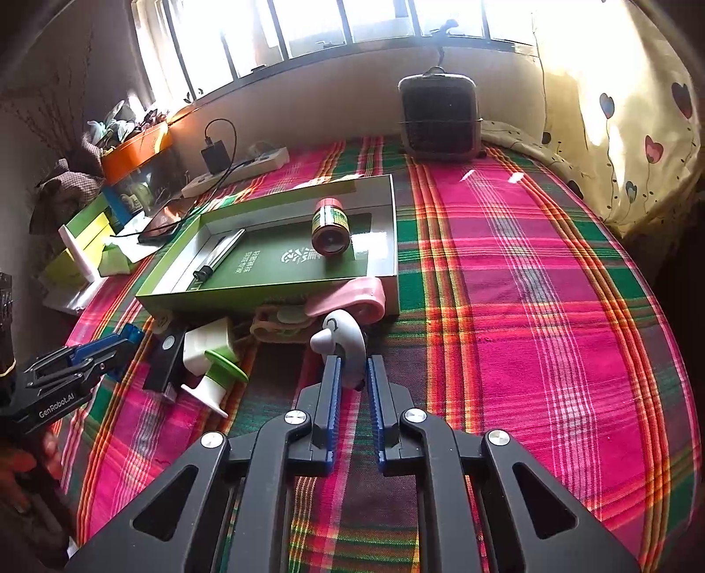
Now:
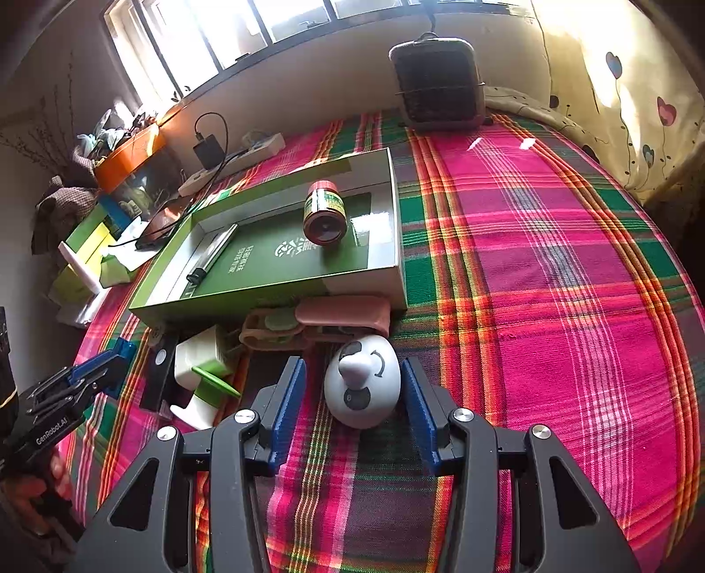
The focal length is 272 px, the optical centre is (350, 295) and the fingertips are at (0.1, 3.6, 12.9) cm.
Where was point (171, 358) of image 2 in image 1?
[179, 344]
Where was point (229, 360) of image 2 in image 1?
[237, 349]
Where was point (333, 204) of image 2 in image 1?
[339, 220]
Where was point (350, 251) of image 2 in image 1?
[350, 263]
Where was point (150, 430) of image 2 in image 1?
[149, 413]
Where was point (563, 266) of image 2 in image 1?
[536, 285]
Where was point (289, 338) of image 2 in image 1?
[295, 332]
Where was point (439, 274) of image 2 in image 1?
[428, 287]
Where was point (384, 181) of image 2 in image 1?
[385, 204]
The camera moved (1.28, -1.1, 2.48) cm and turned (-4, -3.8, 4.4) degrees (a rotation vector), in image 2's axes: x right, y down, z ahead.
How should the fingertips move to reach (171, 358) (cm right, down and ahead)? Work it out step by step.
In image 1: (179, 344)
Lens distortion: too large to triangulate
Estimated depth: about 15.7 cm
Right of the camera: about -12.6 cm
Down from the camera: about 4.4 cm
From the fingertips = (right, down, depth) - fingertips = (-12.6, 4.4, 15.7) - (0.1, 3.6, 12.9) = (-12.7, 0.8, 2.8) cm
Between the fingers? no
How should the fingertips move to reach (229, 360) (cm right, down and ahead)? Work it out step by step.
In image 1: (237, 349)
Lens distortion: too large to triangulate
Estimated depth: about 15.7 cm
Right of the camera: about -7.7 cm
Down from the camera: about 4.1 cm
From the fingertips = (right, down, depth) - fingertips = (-7.7, 4.1, 15.7) - (0.1, 3.6, 12.9) = (-7.8, 0.5, 2.8) cm
Between the fingers? no
